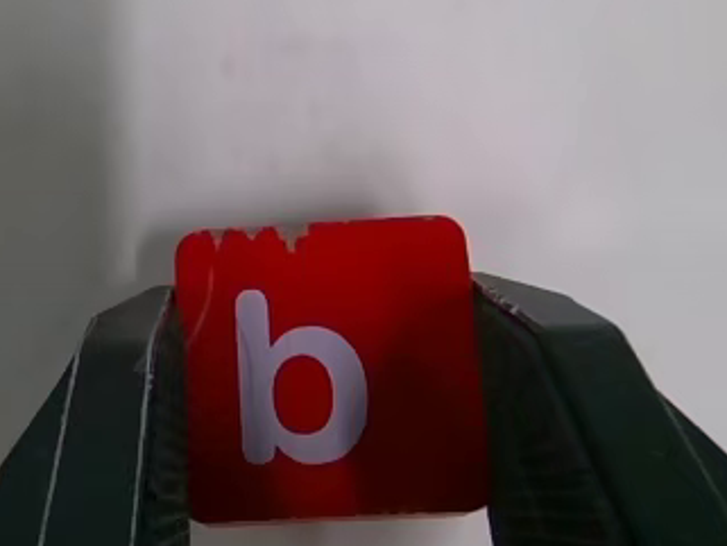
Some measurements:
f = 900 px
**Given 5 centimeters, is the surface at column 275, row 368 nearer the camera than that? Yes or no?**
no

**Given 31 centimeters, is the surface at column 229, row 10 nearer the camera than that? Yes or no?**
yes

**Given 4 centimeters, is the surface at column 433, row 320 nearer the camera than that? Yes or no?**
no

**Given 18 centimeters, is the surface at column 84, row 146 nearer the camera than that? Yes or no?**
yes

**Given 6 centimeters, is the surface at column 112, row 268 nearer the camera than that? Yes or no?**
no

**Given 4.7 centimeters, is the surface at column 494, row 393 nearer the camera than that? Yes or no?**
no

